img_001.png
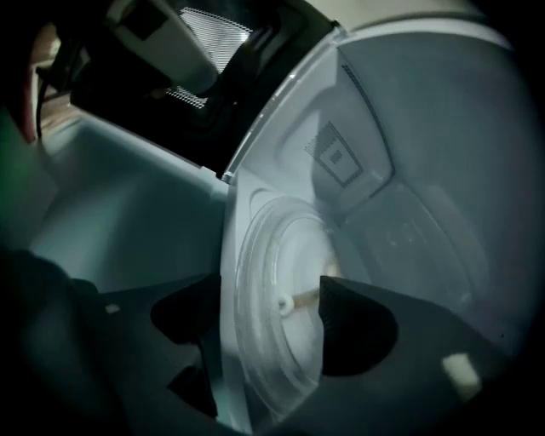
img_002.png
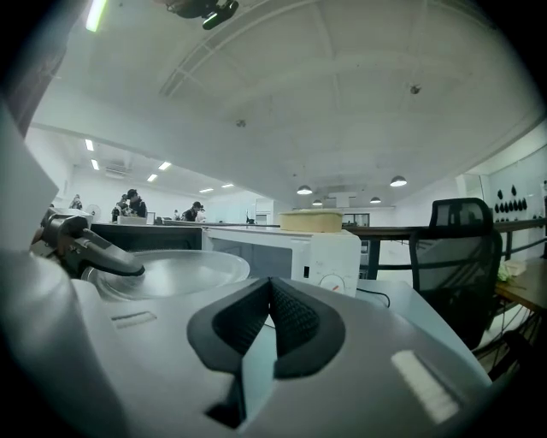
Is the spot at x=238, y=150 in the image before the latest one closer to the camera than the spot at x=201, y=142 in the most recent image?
Yes.
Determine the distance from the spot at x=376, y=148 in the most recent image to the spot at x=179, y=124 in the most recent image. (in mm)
4841 mm.
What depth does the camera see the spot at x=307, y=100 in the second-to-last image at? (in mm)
108 mm.
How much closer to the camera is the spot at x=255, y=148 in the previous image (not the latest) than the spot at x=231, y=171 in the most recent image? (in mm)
3192 mm.
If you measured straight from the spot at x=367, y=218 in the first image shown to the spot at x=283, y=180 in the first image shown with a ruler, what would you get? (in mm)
211 mm.
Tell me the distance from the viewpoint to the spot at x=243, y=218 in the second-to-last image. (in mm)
115 mm.
